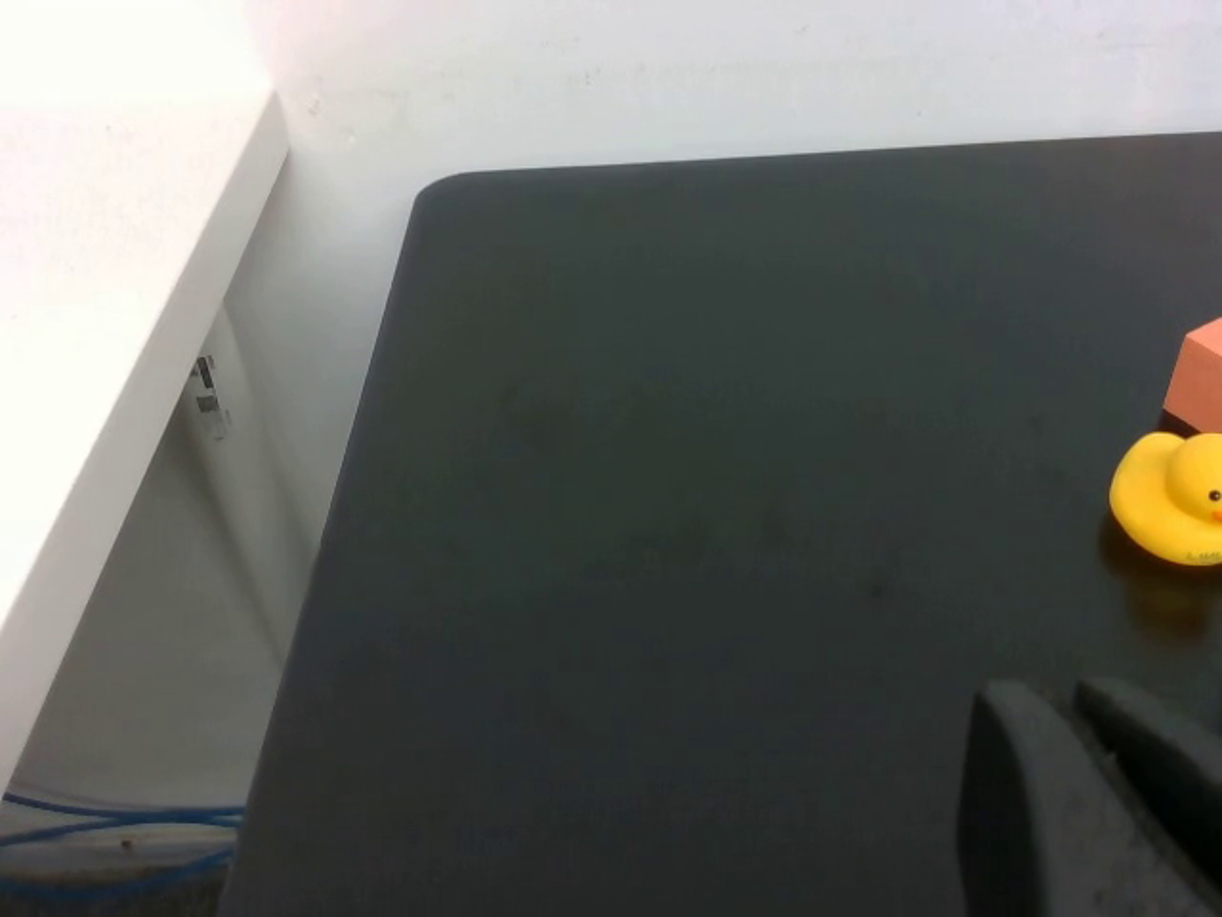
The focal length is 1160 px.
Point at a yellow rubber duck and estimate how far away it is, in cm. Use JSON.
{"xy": [1169, 501], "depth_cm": 43.2}
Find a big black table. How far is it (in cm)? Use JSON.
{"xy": [726, 497], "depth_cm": 48.6}
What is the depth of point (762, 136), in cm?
70.3
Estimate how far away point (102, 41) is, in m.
0.690
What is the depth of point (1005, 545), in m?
0.455
